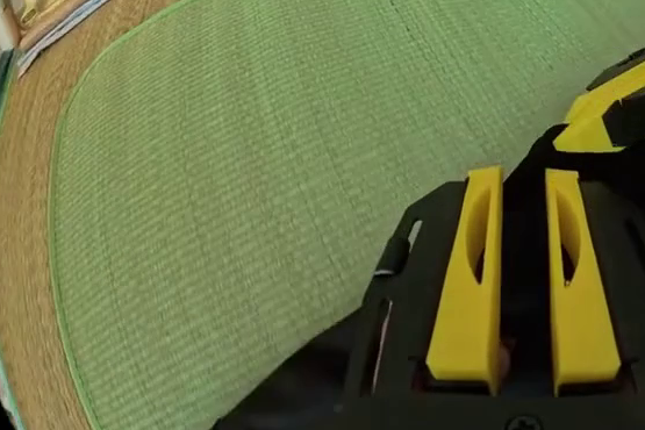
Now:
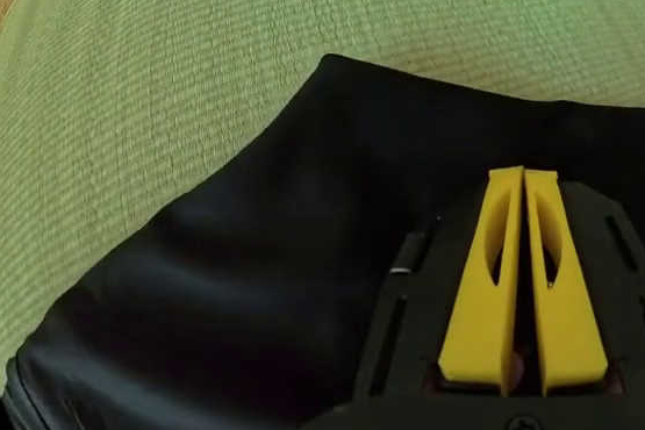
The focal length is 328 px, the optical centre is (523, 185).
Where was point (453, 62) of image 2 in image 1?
[548, 117]
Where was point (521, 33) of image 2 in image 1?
[582, 88]
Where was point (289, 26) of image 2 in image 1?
[432, 103]
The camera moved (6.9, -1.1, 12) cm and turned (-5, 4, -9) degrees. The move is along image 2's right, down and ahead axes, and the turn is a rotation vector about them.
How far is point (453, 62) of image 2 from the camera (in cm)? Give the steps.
In image 1: (548, 117)
Lens distortion: too large to triangulate
Depth ≈ 23.5 cm
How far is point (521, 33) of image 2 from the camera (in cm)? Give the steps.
In image 1: (582, 88)
Lens distortion: too large to triangulate
Depth ≈ 27.0 cm
